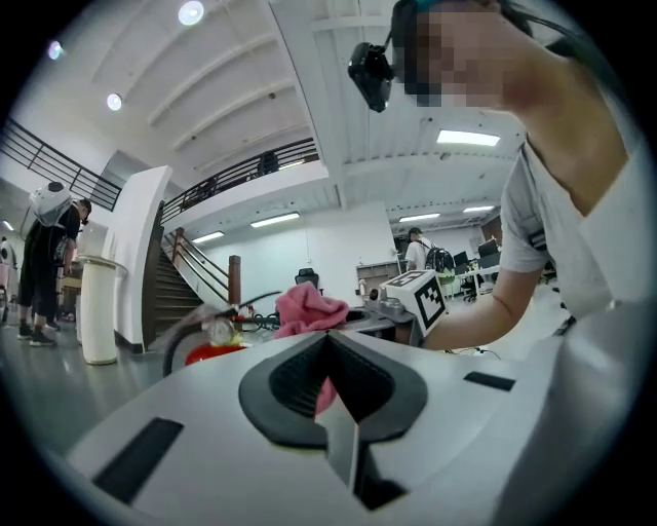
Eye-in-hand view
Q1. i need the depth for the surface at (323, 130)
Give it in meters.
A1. 1.57

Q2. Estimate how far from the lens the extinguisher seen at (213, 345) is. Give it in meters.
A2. 0.16

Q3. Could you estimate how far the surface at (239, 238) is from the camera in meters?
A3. 3.48

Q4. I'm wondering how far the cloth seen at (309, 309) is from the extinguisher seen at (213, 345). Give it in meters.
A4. 0.15

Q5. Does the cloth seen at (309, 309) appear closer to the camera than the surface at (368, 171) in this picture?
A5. yes

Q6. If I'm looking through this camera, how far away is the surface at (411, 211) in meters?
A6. 3.83

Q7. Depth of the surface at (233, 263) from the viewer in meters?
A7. 2.24

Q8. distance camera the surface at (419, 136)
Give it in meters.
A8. 1.74

